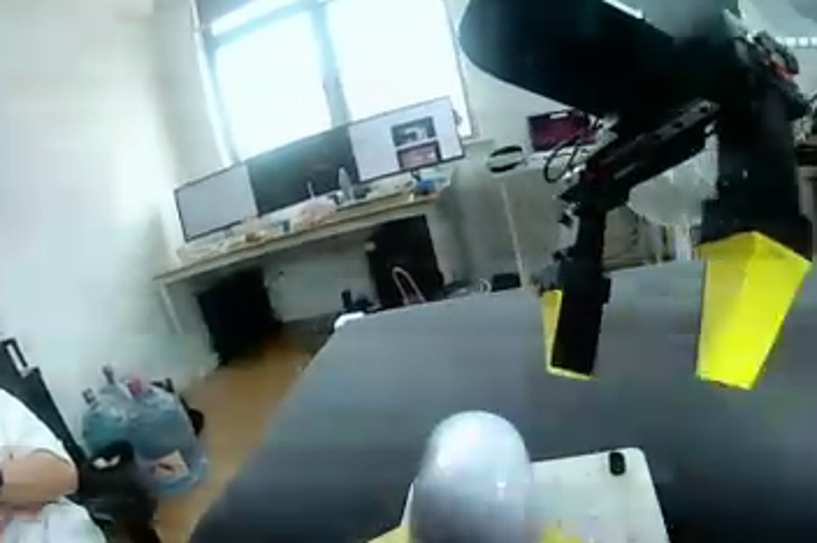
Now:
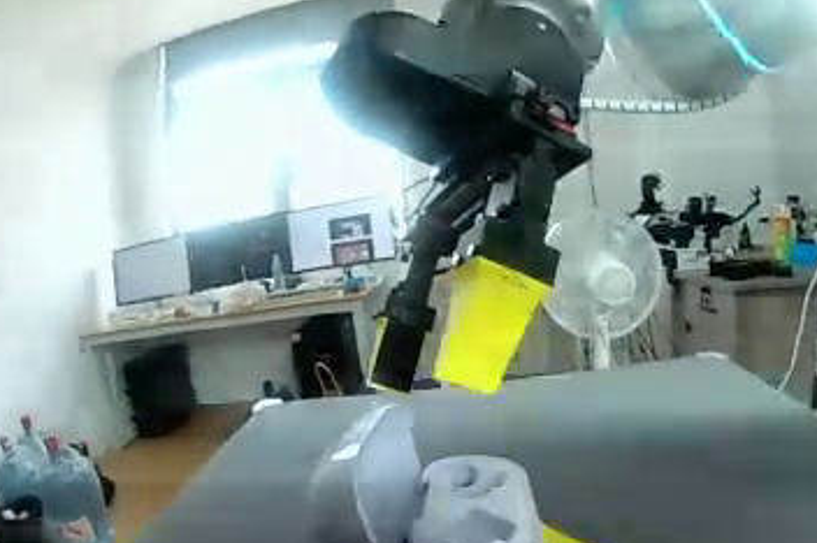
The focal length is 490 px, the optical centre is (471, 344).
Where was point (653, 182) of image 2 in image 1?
hidden
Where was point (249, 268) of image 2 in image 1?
[316, 184]
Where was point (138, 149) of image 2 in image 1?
[184, 90]
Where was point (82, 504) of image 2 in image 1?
[172, 439]
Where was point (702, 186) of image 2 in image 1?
hidden
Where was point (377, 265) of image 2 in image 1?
[445, 166]
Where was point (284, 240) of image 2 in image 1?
[347, 152]
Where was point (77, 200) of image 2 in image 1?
[130, 150]
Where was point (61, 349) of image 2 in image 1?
[135, 291]
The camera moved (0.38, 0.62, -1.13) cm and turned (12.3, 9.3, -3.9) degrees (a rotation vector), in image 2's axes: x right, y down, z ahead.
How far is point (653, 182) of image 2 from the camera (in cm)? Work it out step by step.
Same point in image 1: hidden, so can't triangulate
Estimated depth ≈ 189.2 cm
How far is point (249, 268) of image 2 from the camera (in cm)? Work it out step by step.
Same point in image 1: (316, 184)
Lens distortion: too large to triangulate
Estimated depth ≈ 242.7 cm
